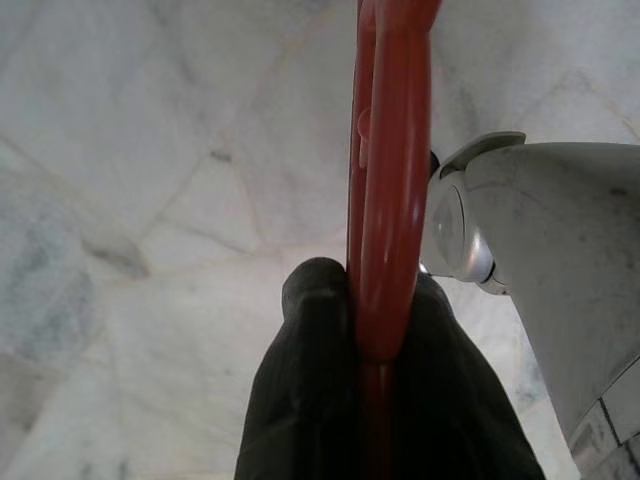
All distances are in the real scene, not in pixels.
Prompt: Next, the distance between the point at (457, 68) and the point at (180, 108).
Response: 39.5 cm

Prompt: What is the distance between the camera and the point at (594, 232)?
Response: It's about 13.0 cm away.

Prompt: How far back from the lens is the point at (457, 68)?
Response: The depth is 55.1 cm.

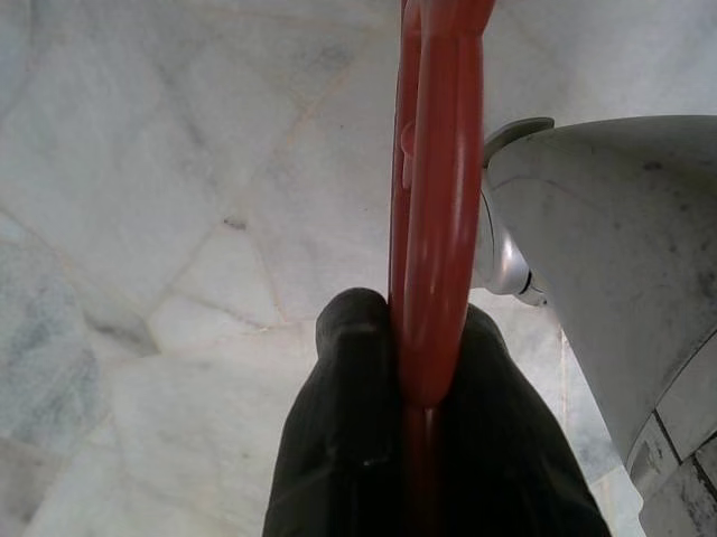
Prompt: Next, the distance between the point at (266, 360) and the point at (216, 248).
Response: 18.1 cm

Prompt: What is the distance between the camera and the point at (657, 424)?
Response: It's about 10.5 cm away.

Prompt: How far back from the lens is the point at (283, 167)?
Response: The depth is 59.7 cm.

